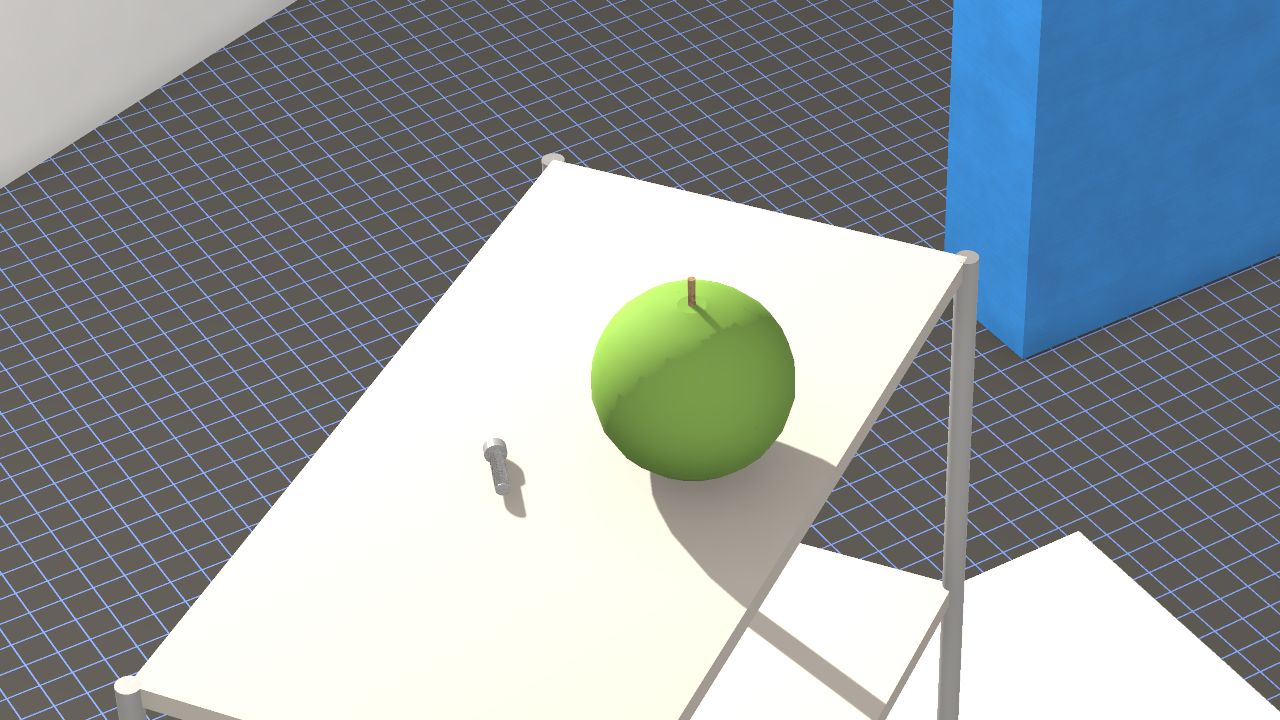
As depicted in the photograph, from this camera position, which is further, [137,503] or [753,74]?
[753,74]

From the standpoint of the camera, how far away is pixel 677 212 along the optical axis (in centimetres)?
127.2

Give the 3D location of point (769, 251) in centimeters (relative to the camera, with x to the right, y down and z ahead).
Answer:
(4.6, -3.8, 125.2)

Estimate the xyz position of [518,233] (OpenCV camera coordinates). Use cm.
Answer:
(-4.3, -4.5, 126.4)

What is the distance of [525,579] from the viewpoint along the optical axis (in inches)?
43.92

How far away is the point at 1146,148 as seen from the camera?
139.78 inches

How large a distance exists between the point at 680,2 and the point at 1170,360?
86.3cm

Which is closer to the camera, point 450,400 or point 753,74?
point 450,400

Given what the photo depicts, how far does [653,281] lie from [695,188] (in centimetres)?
264.7

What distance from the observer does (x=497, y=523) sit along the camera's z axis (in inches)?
44.78

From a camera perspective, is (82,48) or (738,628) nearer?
(738,628)

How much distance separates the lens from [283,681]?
3.545ft

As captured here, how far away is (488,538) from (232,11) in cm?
305.3

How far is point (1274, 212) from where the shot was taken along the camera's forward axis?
3.71 meters

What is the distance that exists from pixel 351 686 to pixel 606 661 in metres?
0.08

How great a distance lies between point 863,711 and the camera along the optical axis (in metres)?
1.29

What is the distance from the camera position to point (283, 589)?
1.11m
